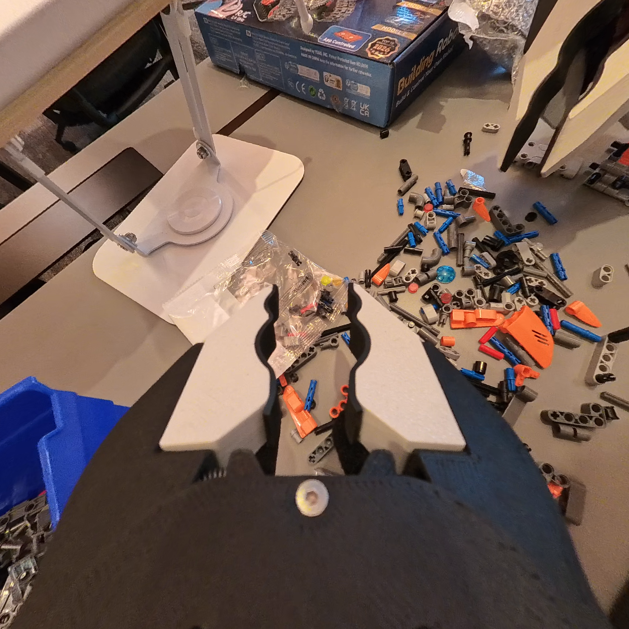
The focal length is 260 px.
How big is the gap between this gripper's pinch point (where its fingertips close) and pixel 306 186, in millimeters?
183

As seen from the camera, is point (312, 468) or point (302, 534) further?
point (312, 468)

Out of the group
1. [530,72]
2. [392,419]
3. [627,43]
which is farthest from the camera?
[530,72]

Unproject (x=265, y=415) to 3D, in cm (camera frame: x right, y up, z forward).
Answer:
(-1.3, -2.7, 7.0)

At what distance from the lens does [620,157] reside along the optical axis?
22.8 cm

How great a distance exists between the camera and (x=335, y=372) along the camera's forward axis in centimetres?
21.2

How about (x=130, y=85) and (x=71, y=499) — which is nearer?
(x=71, y=499)

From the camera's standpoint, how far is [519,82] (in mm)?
157

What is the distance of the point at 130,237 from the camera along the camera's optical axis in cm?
26.9

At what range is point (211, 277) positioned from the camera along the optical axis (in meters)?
0.249

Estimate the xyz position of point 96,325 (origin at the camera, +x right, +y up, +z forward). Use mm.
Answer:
(-220, -11, 267)

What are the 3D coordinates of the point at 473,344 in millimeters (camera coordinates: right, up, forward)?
(122, -23, 202)

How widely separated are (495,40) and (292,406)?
15.39 inches

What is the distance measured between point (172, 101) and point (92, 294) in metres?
0.312

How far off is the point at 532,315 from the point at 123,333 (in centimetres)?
35.1

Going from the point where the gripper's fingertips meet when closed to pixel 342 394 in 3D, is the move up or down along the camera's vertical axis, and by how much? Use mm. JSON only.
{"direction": "down", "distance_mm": 78}

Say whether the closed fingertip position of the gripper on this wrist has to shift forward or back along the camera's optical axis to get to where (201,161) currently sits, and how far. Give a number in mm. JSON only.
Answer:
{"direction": "forward", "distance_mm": 172}

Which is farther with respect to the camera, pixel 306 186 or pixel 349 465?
pixel 306 186

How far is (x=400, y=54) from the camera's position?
9.71 inches

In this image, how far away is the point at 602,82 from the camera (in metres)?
0.128

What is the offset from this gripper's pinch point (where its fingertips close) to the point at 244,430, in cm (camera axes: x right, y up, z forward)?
(-1.8, -4.5, -8.6)

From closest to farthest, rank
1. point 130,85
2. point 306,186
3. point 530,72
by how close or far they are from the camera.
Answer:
point 530,72
point 306,186
point 130,85

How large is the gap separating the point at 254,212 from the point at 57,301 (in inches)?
9.24

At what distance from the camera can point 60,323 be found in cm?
27.5

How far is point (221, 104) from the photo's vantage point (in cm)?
36.6

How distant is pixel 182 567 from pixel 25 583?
9.67 inches

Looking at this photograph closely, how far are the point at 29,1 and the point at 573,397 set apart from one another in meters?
0.356
